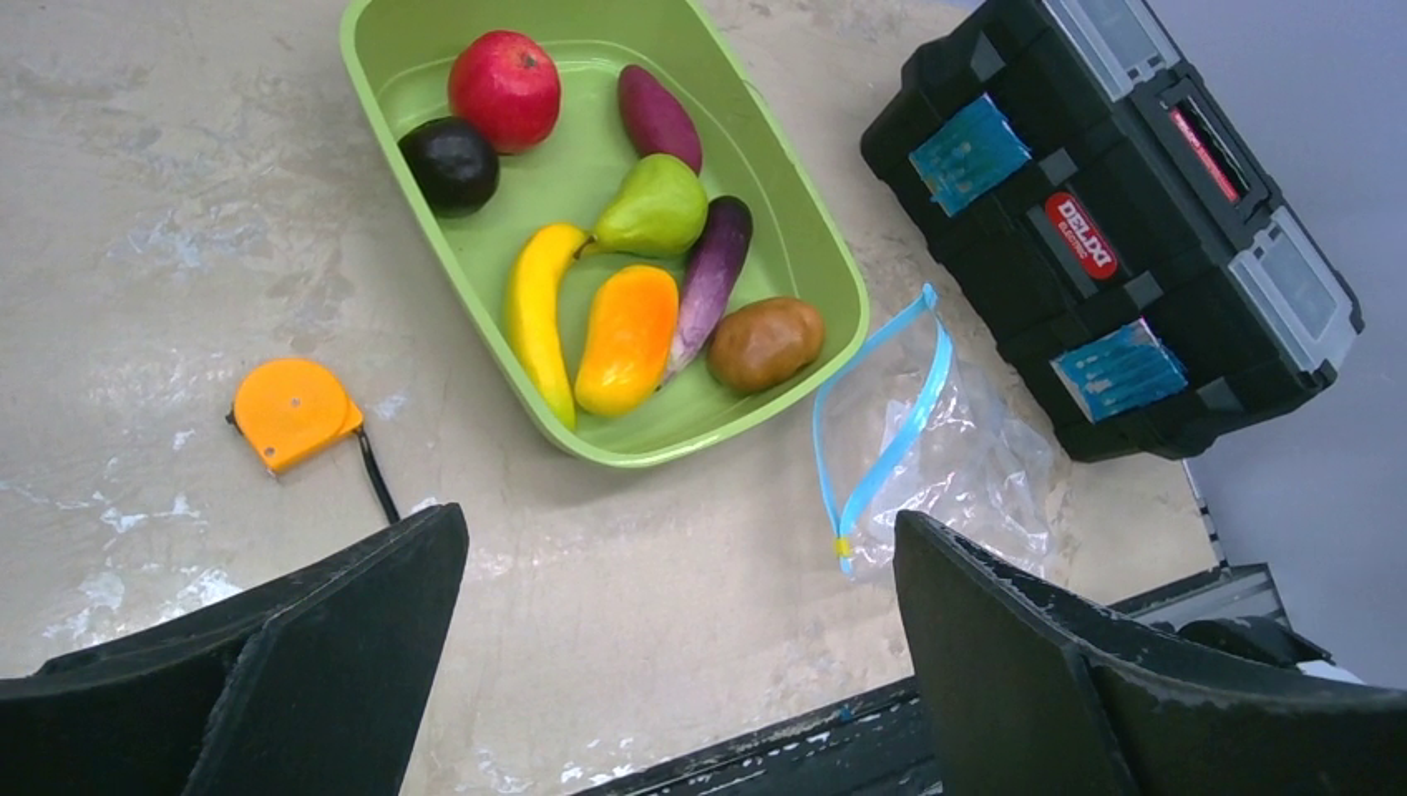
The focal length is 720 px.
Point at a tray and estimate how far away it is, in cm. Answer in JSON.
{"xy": [407, 37], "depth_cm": 46.2}
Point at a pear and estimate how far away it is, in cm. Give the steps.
Pixel: (652, 219)
Opposite edges: (630, 255), (689, 167)
Size in pixels = √((689 - 630)² + (255 - 167)²) = 106 px
True size ≈ 7.5 cm
Distance from the camera = focal length × true size / size in pixels = 720 × 7.5 / 106 = 50.9 cm
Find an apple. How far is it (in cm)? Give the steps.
Pixel: (505, 82)
Opposite edges: (476, 126), (542, 49)
Size in pixels = √((542 - 476)² + (126 - 49)²) = 101 px
True size ≈ 6.9 cm
Distance from the camera = focal length × true size / size in pixels = 720 × 6.9 / 101 = 49.2 cm
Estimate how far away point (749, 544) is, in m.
0.521
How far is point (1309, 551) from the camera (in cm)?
73.9
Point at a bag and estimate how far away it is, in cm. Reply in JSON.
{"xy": [921, 415], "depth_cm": 46.8}
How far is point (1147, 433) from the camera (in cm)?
59.8
